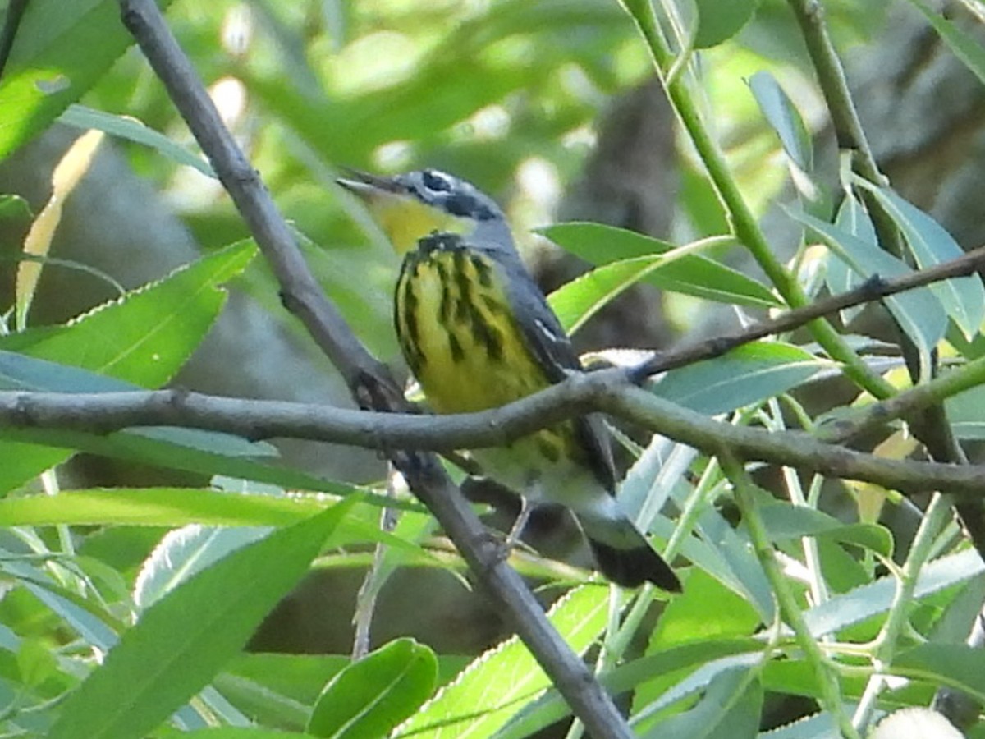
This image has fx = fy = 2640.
The picture puts the bird seen at [499, 355] at a depth of 67 centimeters.
The bird seen at [499, 355] measures 4 centimeters across.
